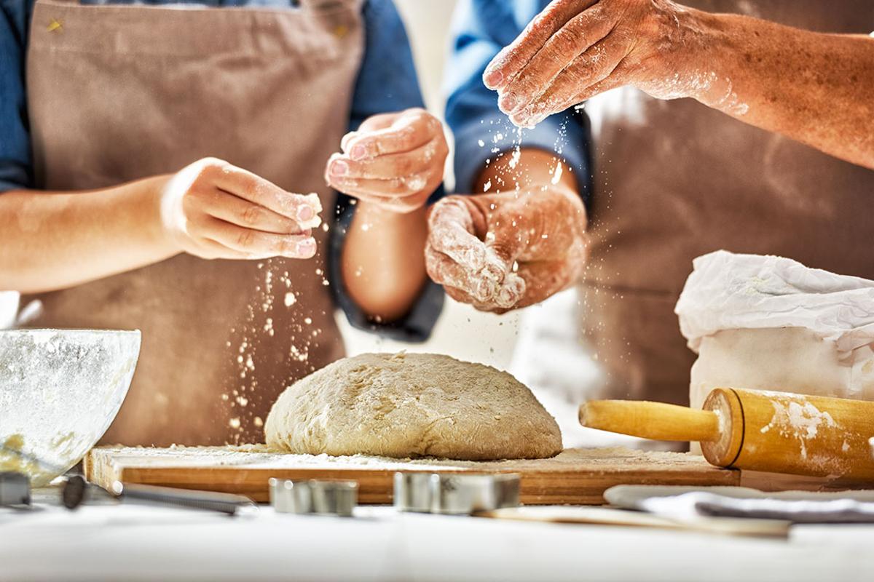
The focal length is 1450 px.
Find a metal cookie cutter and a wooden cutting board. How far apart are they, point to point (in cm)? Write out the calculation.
Metal cookie cutter: pixel (454, 492), depth ≈ 92.1 cm
Wooden cutting board: pixel (379, 471), depth ≈ 101.3 cm
Difference in the image plane ≈ 5.2 cm
Depth difference = 101.3 - 92.1 = 9.2 cm
Straight-line distance = √(difference in the image plane² + depth difference²) = √(5.2² + 9.2²) = 10.6 cm
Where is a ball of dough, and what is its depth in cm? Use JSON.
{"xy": [411, 410], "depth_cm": 110.3}
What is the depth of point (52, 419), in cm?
103.0
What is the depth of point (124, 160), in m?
1.46
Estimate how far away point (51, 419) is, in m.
1.03
